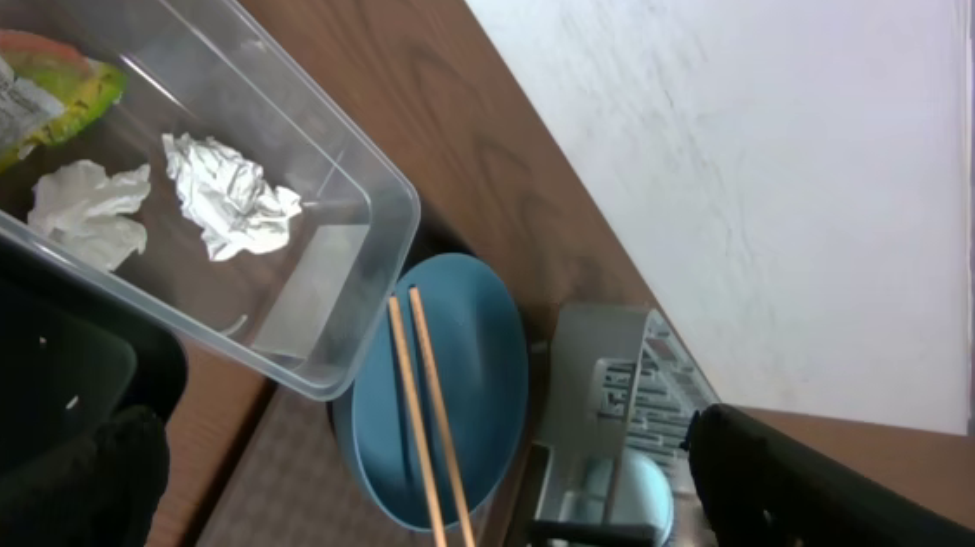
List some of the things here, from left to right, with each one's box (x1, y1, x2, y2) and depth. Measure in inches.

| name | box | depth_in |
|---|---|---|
| crumpled white tissue | [28, 159, 151, 272] | 10.2 |
| crumpled white tissue | [163, 133, 301, 261] | 12.6 |
| gray placemat | [197, 389, 433, 547] | 14.6 |
| blue oval plate | [333, 254, 528, 531] | 19.4 |
| gray dish rack | [535, 303, 719, 526] | 22.1 |

